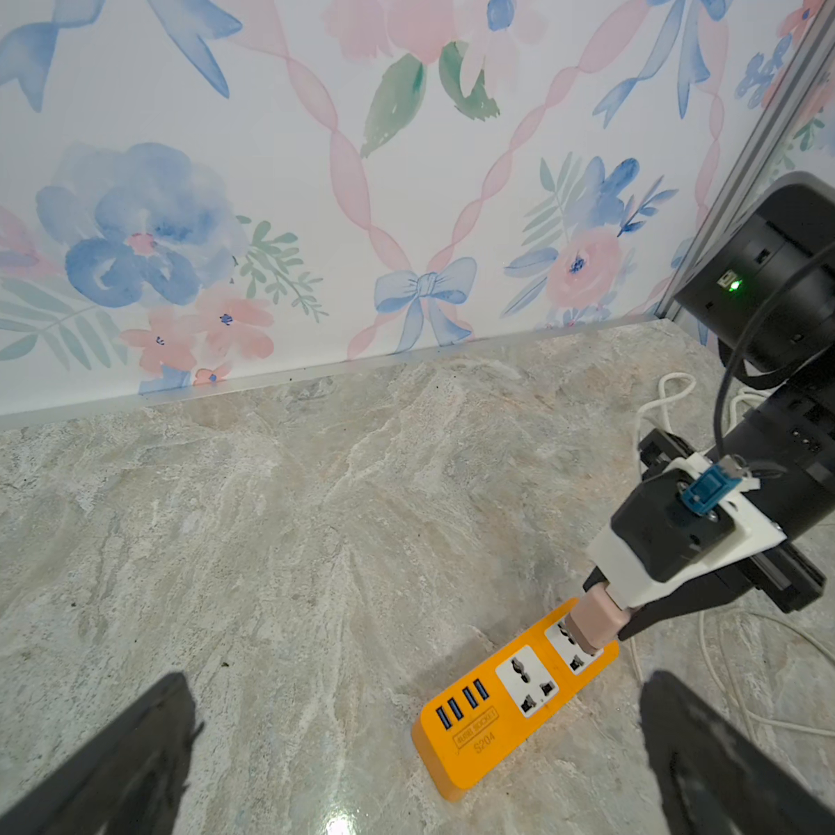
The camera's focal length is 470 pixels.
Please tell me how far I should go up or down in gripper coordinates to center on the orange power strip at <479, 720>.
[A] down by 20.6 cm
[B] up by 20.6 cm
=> A
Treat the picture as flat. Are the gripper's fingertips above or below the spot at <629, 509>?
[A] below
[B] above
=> A
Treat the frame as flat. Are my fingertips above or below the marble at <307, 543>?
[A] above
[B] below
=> B
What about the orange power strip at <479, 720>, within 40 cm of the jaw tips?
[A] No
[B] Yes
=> B
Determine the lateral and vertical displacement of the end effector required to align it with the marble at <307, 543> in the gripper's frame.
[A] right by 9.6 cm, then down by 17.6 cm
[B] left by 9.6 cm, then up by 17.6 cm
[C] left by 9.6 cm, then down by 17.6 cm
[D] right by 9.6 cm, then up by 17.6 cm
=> C
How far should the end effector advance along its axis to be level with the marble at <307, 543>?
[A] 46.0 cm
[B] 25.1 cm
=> B
